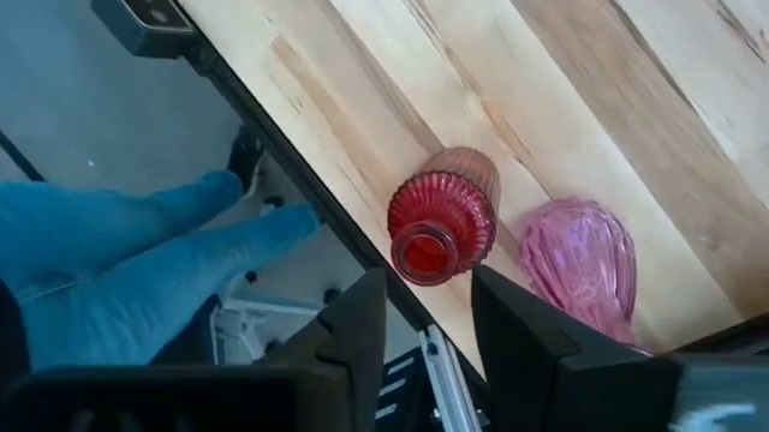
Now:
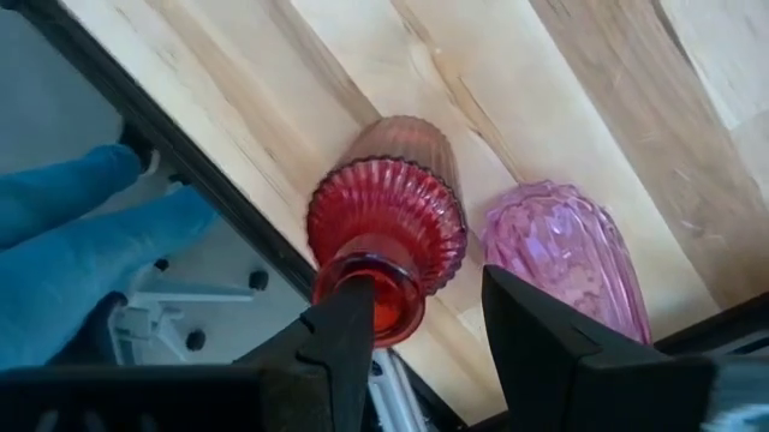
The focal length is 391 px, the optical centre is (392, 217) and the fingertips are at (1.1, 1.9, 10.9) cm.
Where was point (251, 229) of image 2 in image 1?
[342, 229]
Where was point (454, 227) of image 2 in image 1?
[486, 220]
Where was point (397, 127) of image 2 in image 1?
[455, 154]
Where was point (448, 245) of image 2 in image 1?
[481, 232]
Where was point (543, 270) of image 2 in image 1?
[564, 269]
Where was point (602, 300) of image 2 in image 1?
[610, 301]
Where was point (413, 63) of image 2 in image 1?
[469, 108]
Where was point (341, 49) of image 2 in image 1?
[417, 100]
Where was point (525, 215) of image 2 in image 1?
[552, 222]
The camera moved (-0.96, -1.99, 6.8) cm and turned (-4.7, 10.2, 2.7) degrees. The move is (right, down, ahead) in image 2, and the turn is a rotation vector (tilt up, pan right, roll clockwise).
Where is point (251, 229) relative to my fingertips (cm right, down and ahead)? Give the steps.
In image 1: (342, 229)
Lens distortion: small
Without the rotation = (342, 229) rotated by (4.7, -10.2, -2.7) degrees = (269, 201)
Shift in y = 201 - 229 = -28 px
Pixels from centre = 201 - 217 = -16 px
Depth = (focal length * move down - pixels from centre * move ahead) / shift = (391 * (-1.99) - (-16) * 6.8) / (-28) = (-778.09 - (-108.8)) / (-28) = -669.29 / (-28) = 23.9 cm
Right of the camera = (x - centre x) * depth / focal length = (251 - 392) * 23.9 / 391 = -8.6 cm
Down from the camera = (y - centre y) * depth / focal length = (229 - 217) * 23.9 / 391 = 0.7 cm
Offset = (right, down, depth) - fingertips = (-8.6, 0.7, 23.9) - (1.1, 1.9, 10.9) = (-9.7, -1.2, 13.0) cm
Would closing now pinch that exact spot? no
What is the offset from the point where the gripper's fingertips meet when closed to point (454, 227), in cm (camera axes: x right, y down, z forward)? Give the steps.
In image 1: (486, 220)
Lens distortion: small
Without the rotation = (486, 220) rotated by (4.7, -10.2, -2.7) degrees = (414, 185)
Shift in y = 185 - 227 = -42 px
Pixels from centre = 185 - 217 = -32 px
Depth = (focal length * move down - pixels from centre * move ahead) / shift = (391 * (-1.99) - (-32) * 6.8) / (-42) = (-778.09 - (-217.6)) / (-42) = -560.49 / (-42) = 13.3 cm
Right of the camera = (x - centre x) * depth / focal length = (454 - 392) * 13.3 / 391 = 2.1 cm
Down from the camera = (y - centre y) * depth / focal length = (227 - 217) * 13.3 / 391 = 0.3 cm
Offset = (right, down, depth) - fingertips = (2.1, 0.3, 13.3) - (1.1, 1.9, 10.9) = (1.0, -1.6, 2.4) cm
Would closing now pinch that exact spot? no
